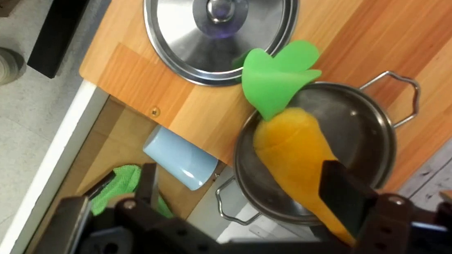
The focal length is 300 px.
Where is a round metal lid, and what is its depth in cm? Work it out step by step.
Pixel: (206, 26)
Edges: (149, 38), (289, 38)
Apparent span = 289 - 149 = 140 px
True span: about 9.2 cm
Depth = focal length * true span / apparent span = 300 * 9.2 / 140 = 19.7 cm
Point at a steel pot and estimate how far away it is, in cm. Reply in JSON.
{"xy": [358, 128], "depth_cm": 20.0}
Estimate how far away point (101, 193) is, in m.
0.336
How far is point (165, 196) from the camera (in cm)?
35.9
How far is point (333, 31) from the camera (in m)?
0.192
